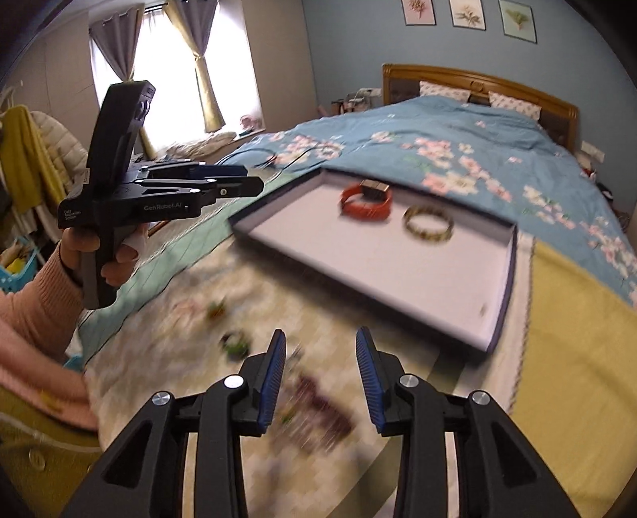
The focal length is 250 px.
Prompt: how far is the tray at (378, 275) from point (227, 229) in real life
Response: approx. 214 millimetres

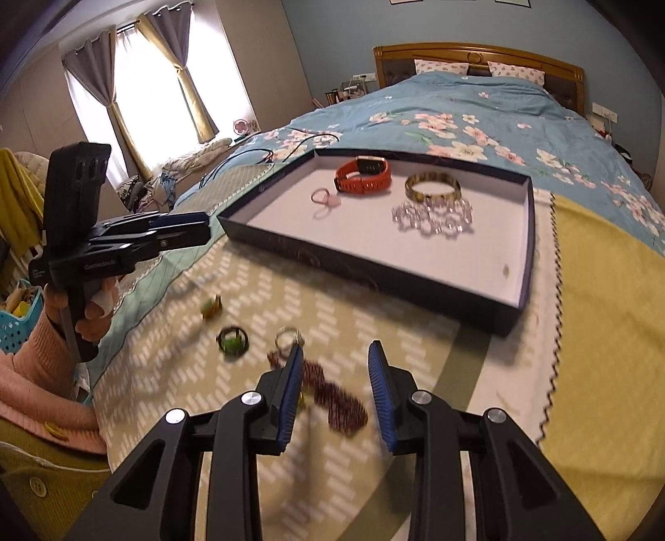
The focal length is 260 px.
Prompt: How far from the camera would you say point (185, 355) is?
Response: approx. 182 millimetres

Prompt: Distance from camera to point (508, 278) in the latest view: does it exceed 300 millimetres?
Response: nope

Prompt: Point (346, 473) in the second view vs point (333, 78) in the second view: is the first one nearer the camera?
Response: yep

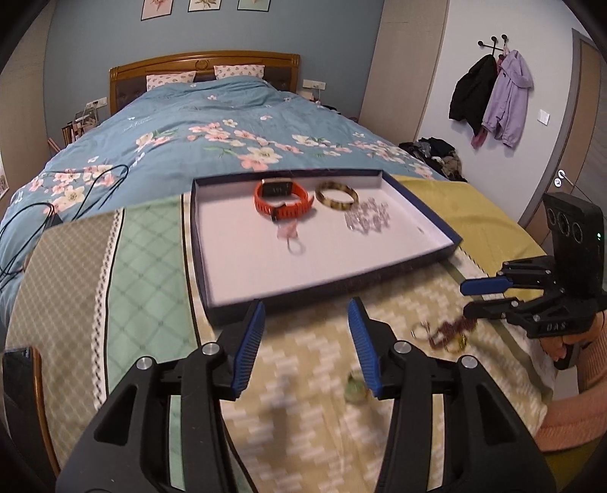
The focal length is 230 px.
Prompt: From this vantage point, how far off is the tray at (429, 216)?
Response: approx. 301 millimetres

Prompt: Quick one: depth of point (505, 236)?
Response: approx. 356 millimetres

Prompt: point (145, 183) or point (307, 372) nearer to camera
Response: point (307, 372)

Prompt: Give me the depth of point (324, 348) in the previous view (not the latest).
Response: approx. 161 millimetres

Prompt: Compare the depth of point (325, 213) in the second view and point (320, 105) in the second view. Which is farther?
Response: point (320, 105) in the second view

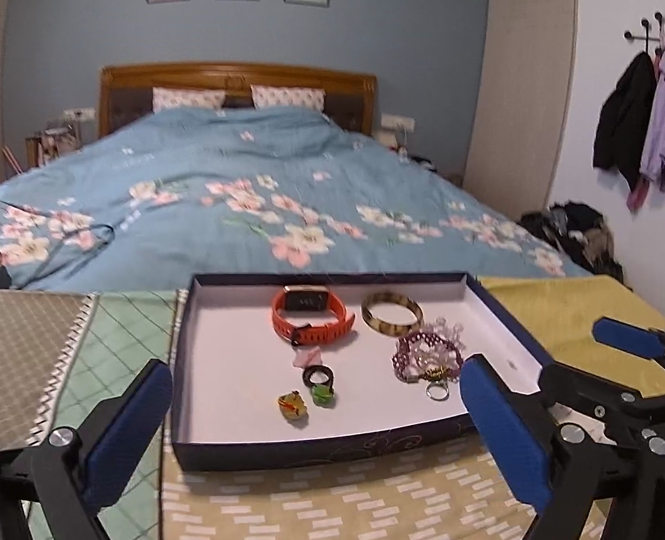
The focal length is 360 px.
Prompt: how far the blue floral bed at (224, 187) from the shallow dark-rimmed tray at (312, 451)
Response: approx. 710 millimetres

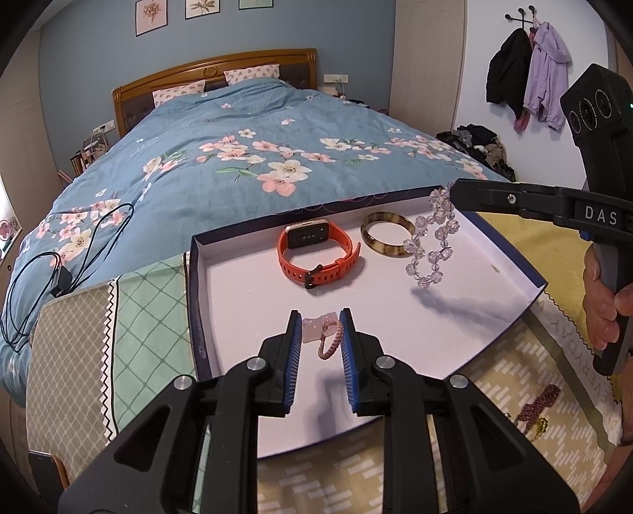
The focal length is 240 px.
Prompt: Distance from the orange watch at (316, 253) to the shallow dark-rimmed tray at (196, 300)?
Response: approx. 116 millimetres

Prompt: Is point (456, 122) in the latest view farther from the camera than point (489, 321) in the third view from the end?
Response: yep

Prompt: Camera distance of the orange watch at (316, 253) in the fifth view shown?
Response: approx. 229 millimetres

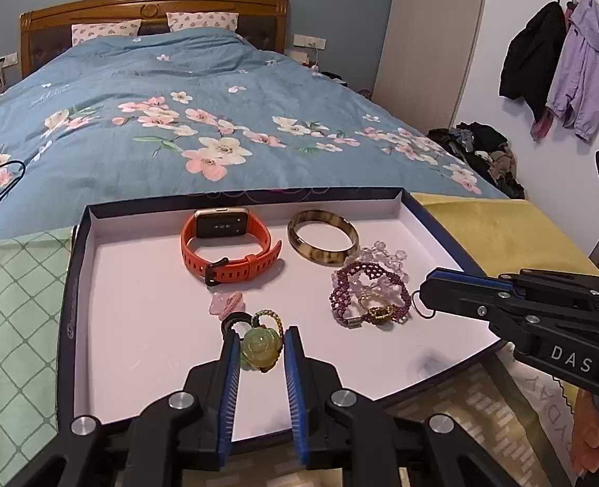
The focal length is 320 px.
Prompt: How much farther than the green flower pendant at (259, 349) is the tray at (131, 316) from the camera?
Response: approx. 58 millimetres

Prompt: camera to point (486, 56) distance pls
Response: approx. 1461 millimetres

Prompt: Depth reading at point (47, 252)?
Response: approx. 199 millimetres

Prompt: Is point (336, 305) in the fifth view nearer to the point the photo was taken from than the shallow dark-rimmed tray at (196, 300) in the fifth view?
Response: nope

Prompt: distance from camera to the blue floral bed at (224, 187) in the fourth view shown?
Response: approx. 786 millimetres

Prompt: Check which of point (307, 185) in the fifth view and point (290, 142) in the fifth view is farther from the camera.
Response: point (290, 142) in the fifth view

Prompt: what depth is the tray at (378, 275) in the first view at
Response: approx. 226 millimetres

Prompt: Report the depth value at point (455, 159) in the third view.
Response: approx. 1449 millimetres

